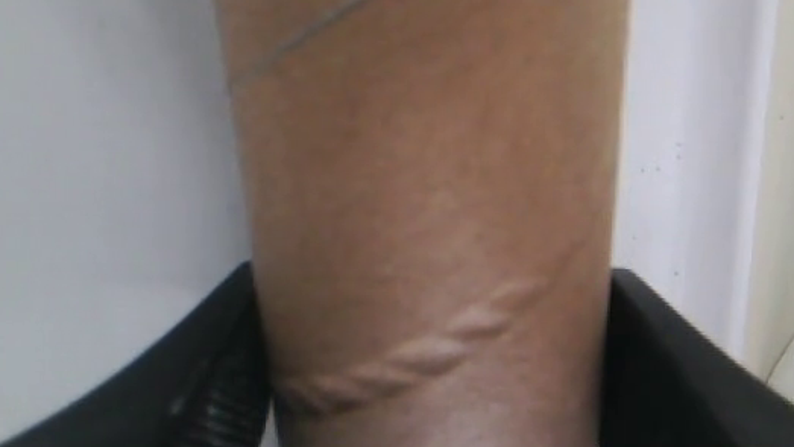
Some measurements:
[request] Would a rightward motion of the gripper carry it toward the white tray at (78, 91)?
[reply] No.
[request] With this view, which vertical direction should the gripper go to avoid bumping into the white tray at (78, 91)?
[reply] Down.
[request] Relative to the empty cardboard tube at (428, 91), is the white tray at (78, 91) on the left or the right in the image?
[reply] Left.
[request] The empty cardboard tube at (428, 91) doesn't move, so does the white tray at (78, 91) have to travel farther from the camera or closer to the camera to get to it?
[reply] Closer.
